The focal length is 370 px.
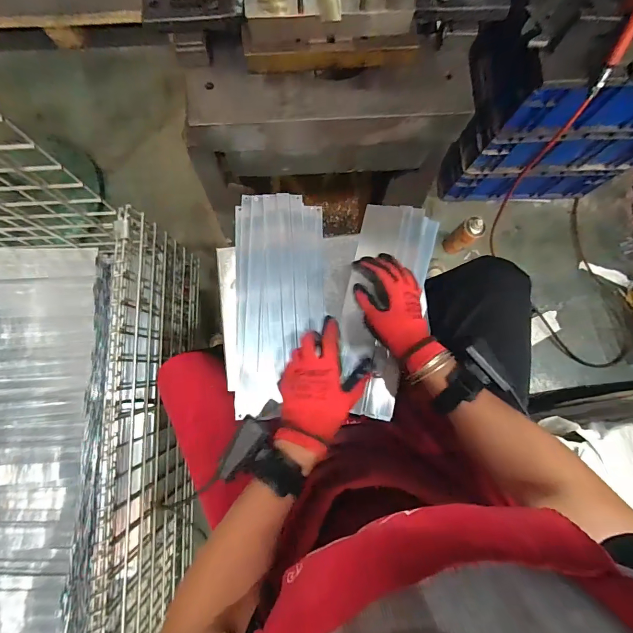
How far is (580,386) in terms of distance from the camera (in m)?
1.119

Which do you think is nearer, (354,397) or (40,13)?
(354,397)

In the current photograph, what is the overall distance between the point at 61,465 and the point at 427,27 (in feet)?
4.367

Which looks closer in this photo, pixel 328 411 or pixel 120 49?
pixel 328 411

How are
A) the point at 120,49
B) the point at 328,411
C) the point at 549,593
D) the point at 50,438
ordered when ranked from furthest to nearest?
the point at 120,49, the point at 50,438, the point at 328,411, the point at 549,593

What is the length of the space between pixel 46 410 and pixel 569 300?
160.1 centimetres

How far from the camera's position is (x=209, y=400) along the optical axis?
0.554 m

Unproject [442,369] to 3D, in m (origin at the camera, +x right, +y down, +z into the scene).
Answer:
(0.145, 0.061, 0.421)

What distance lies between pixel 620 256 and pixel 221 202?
1317 mm

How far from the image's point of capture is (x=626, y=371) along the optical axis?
108.3 centimetres

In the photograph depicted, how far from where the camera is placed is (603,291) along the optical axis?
1161 mm

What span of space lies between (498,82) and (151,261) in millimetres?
870

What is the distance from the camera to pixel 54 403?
106.1 centimetres

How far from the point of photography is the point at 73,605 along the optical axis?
0.686m

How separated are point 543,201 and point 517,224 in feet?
0.326

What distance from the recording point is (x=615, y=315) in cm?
115.7

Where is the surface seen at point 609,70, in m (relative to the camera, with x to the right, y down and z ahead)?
(0.507, -0.425, 0.633)

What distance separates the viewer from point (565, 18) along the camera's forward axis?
63.0 centimetres

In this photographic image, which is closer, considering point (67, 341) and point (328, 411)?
point (328, 411)

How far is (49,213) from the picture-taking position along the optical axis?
0.639m

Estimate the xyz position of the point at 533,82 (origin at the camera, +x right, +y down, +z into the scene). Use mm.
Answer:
(411, -445, 696)

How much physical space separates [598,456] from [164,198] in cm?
132.9

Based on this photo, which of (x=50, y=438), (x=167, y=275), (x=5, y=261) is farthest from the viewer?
(x=50, y=438)
